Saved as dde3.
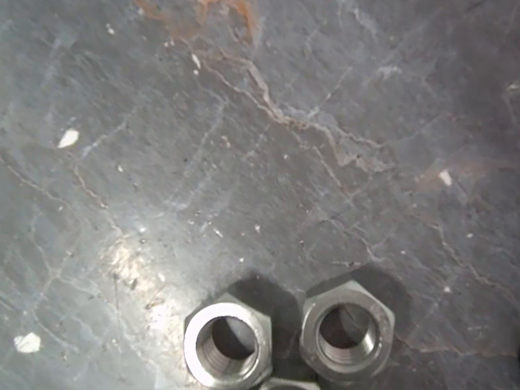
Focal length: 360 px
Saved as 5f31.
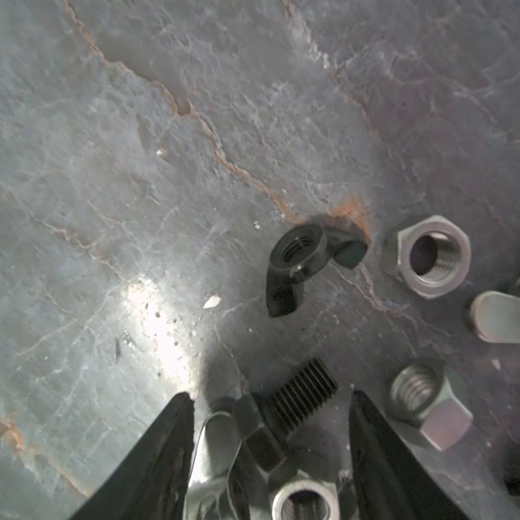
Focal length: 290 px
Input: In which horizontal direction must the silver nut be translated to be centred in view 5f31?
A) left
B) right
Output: A) left
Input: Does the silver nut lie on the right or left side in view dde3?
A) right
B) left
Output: A) right
